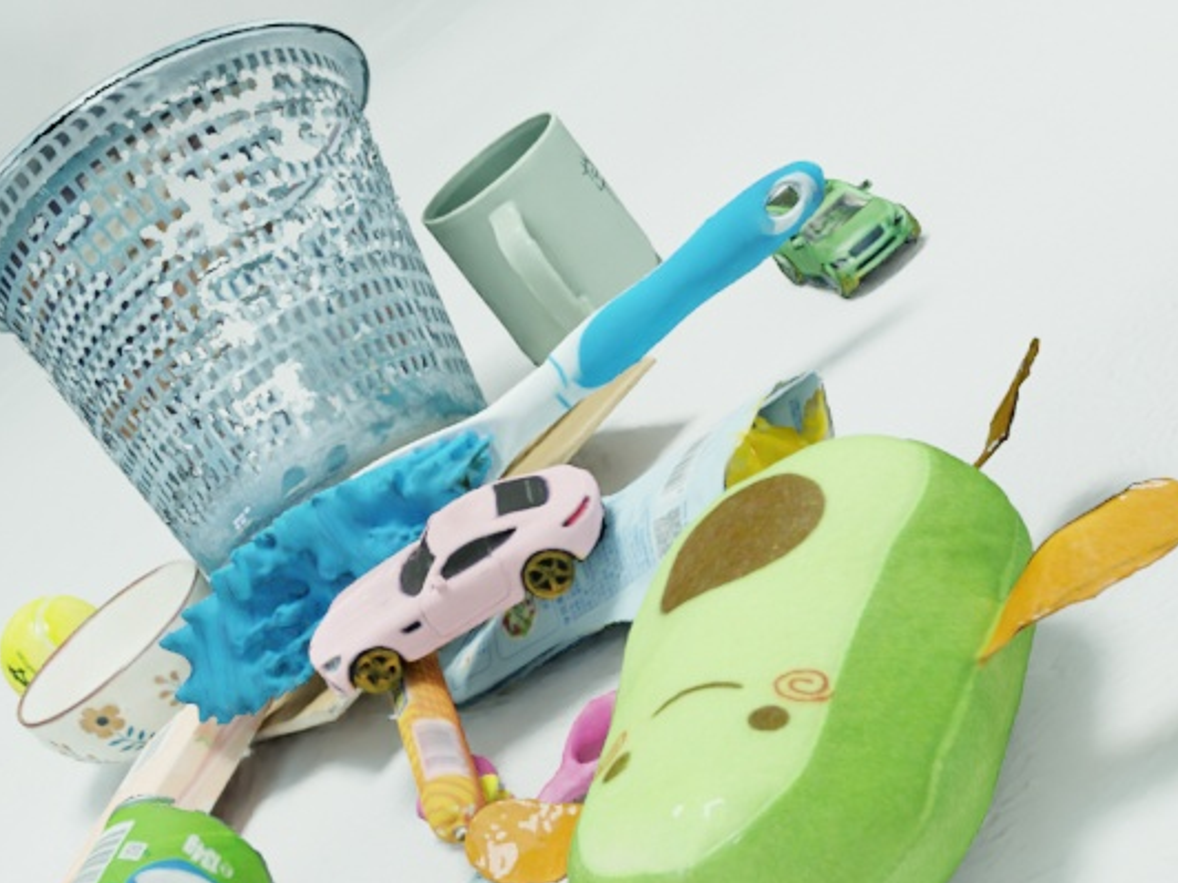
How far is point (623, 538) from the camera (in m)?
0.733
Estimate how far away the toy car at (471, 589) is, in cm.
72.8
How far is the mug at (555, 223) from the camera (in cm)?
97.2
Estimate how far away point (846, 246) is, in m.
0.844
